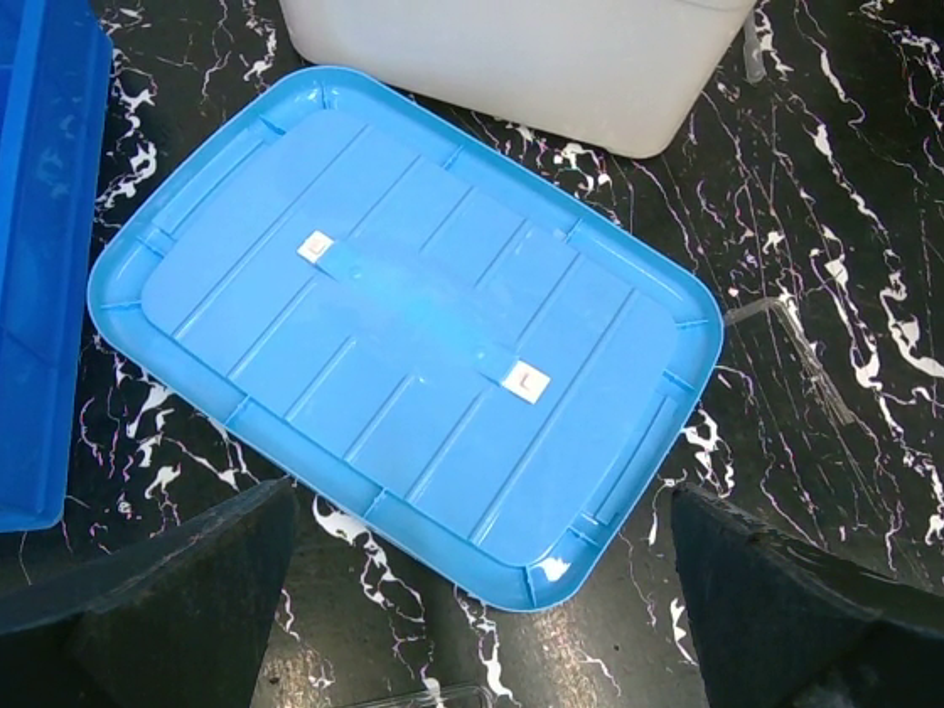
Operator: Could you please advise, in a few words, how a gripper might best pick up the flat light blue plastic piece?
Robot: Grasp it gently by its raised rim.
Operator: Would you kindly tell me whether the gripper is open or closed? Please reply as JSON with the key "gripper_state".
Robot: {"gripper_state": "open"}
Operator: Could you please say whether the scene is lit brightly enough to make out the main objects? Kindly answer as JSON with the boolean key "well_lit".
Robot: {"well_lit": true}
Operator: What is the length of the blue lid at pixel (402, 329) at its widest or tallest, whichever is longer? In mm, please.
Robot: 342
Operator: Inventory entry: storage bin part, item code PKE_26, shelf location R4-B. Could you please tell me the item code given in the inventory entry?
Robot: The item code is PKE_26.
